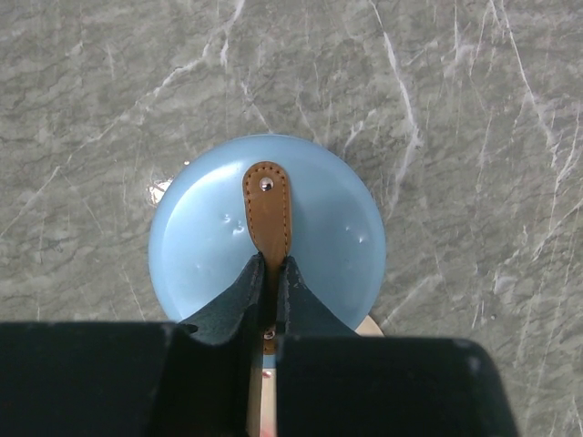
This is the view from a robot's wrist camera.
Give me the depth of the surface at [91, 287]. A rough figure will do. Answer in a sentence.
The surface at [91, 287] sits about 322 mm away.
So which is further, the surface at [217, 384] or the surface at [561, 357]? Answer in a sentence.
The surface at [561, 357] is further away.
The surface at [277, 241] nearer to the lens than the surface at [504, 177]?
Yes
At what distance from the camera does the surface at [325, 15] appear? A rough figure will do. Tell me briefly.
About 303 mm.
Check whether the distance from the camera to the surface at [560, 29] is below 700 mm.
Yes
